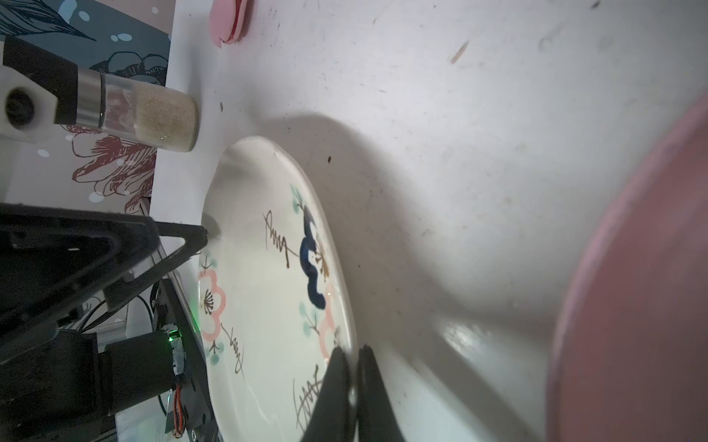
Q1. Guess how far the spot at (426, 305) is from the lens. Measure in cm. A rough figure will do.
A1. 10 centimeters

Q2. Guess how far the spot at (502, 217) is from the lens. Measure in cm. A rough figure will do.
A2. 8 centimeters

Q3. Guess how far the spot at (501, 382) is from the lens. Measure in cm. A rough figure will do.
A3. 9 centimeters

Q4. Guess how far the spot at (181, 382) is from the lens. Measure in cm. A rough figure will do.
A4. 28 centimeters

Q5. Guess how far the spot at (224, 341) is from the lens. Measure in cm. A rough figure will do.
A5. 20 centimeters

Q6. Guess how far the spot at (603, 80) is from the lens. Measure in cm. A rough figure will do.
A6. 7 centimeters

